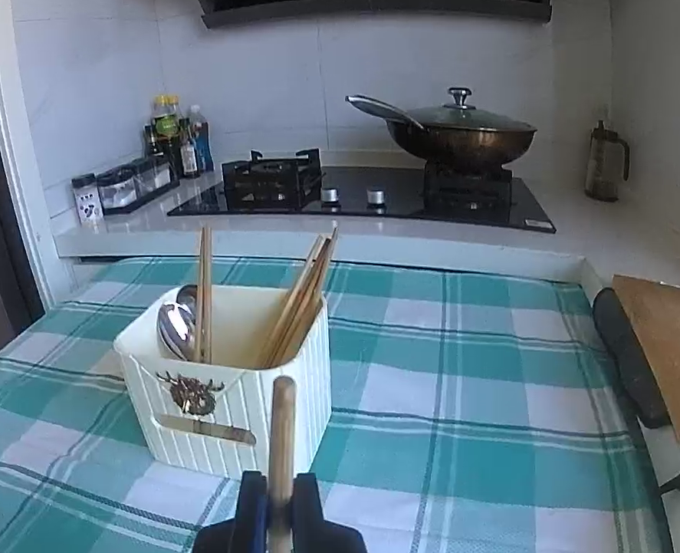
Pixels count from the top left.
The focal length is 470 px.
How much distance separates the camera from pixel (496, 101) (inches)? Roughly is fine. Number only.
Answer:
45
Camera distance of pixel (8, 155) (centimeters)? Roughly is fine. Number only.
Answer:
75
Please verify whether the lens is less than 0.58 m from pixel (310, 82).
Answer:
no
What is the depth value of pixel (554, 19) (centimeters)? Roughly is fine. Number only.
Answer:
101
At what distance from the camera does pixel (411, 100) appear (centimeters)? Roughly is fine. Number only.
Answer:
120
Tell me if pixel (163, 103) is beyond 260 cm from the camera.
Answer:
no
